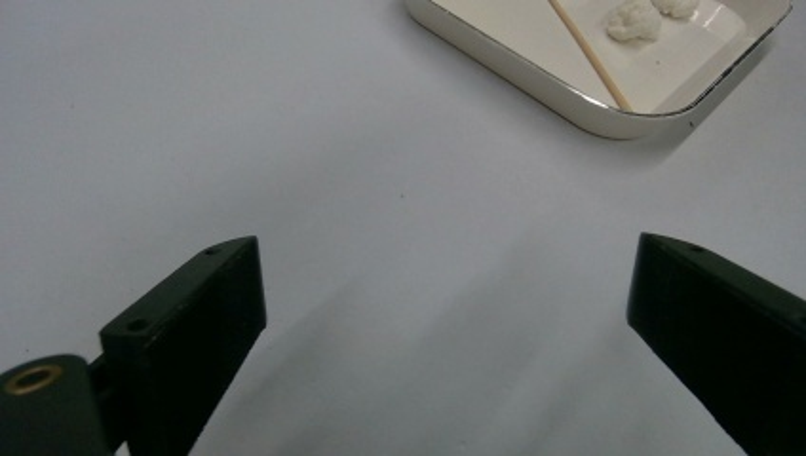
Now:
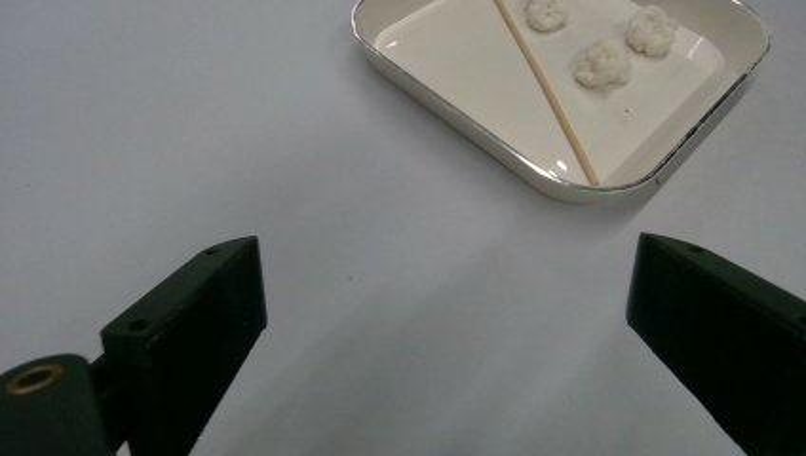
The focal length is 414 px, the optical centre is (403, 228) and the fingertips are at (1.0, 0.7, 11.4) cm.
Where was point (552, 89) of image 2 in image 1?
[587, 40]
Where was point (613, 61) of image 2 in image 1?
[645, 15]
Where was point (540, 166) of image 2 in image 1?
[582, 93]
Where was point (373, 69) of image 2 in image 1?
[413, 20]
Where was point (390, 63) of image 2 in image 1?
[435, 6]
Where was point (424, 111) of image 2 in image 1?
[464, 56]
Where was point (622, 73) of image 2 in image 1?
[654, 27]
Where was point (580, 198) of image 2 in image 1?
[621, 128]
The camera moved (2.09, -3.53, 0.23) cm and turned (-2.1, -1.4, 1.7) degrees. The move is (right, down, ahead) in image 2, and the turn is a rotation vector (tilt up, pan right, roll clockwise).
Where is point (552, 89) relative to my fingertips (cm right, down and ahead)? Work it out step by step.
Match in image 1: (587, 40)
Lens distortion: small
Corrected for the turn = (587, 40) rotated by (2.1, 1.4, -1.7) degrees = (597, 13)
Disparity in y = 13 - 89 = -76 px
Pixels from centre = 13 - 228 = -215 px
Depth = (focal length · move down - pixels from centre · move ahead) / disparity = (414 · (-3.53) - (-215) · 0.23) / (-76) = (-1461.42 - (-49.45)) / (-76) = -1411.97 / (-76) = 18.6 cm
Right of the camera = (x - centre x) · depth / focal length = (552 - 403) · 18.6 / 414 = 6.7 cm
Down from the camera = (y - centre y) · depth / focal length = (89 - 228) · 18.6 / 414 = -6.2 cm
Offset = (right, down, depth) - fingertips = (6.7, -6.2, 18.6) - (1.0, 0.7, 11.4) = (5.7, -6.9, 7.2) cm
Between the fingers? no
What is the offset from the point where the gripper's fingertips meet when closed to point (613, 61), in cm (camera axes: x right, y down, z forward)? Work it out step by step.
Match in image 1: (645, 15)
Lens distortion: small
Corrected for the turn = (645, 15) rotated by (2.1, 1.4, -1.7) degrees = (657, -15)
Disparity in y = -15 - 61 = -76 px
Pixels from centre = -15 - 228 = -243 px
Depth = (focal length · move down - pixels from centre · move ahead) / disparity = (414 · (-3.53) - (-243) · 0.23) / (-76) = (-1461.42 - (-55.89)) / (-76) = -1405.53 / (-76) = 18.5 cm
Right of the camera = (x - centre x) · depth / focal length = (613 - 403) · 18.5 / 414 = 9.4 cm
Down from the camera = (y - centre y) · depth / focal length = (61 - 228) · 18.5 / 414 = -7.5 cm
Offset = (right, down, depth) - fingertips = (9.4, -7.5, 18.5) - (1.0, 0.7, 11.4) = (8.4, -8.2, 7.1) cm
Between the fingers? no
